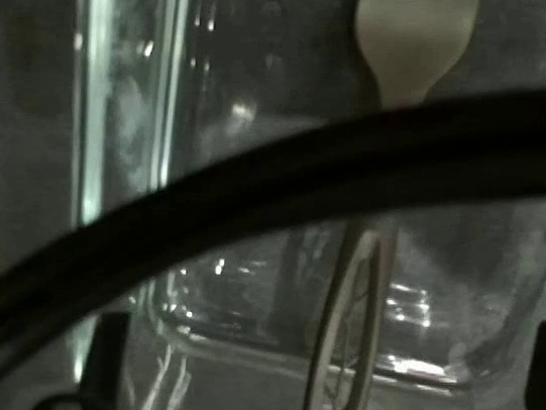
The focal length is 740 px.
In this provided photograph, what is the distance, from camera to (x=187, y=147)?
7.97 inches

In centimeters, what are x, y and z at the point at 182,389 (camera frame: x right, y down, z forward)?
(-3.0, 6.1, 23.8)

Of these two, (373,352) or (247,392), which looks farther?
(247,392)

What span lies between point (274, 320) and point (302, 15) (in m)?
0.091

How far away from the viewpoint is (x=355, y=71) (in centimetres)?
19.0

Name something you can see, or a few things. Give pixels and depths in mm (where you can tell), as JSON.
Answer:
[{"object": "rectangular glass bowl", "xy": [96, 106]}, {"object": "silver fork", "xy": [418, 35], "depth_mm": 177}, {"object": "black cable", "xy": [201, 203]}]

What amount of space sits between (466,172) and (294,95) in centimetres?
10.7

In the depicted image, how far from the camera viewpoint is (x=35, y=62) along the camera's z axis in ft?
0.662

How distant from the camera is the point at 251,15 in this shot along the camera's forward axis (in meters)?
0.186

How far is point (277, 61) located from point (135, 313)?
84 mm

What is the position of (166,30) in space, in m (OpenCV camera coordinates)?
(-0.025, -0.041, 0.176)

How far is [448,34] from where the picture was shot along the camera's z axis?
17.7cm

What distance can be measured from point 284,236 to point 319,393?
54mm

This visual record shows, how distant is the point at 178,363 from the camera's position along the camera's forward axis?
23.3 centimetres

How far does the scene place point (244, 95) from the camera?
0.196 metres

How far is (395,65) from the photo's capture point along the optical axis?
0.183m

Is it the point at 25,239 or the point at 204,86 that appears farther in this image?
the point at 25,239

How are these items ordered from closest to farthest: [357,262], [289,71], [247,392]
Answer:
1. [357,262]
2. [289,71]
3. [247,392]
